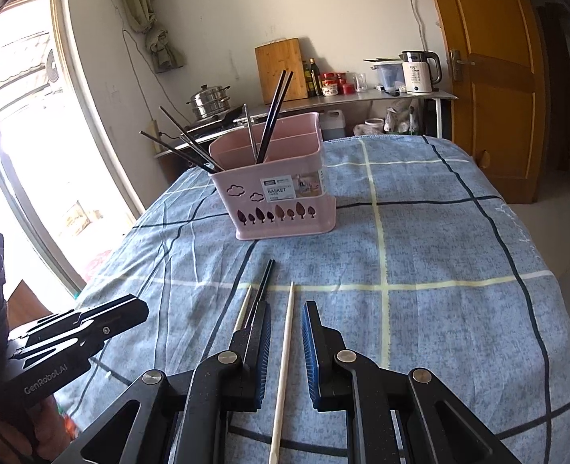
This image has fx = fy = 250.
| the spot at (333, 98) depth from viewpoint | 49 inches |
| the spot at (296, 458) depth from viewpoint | 5 inches |
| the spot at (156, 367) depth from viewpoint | 8 inches |
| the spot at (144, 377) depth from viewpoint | 2 inches |
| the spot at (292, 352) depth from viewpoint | 8 inches |
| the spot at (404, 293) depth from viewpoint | 8 inches |
